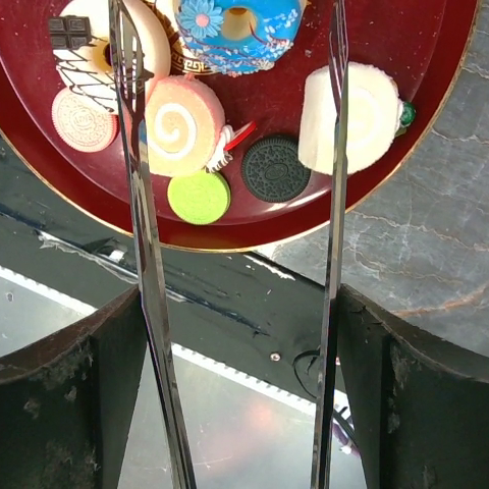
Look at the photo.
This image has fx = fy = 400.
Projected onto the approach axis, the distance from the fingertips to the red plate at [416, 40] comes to 16 centimetres.
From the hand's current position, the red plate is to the right.
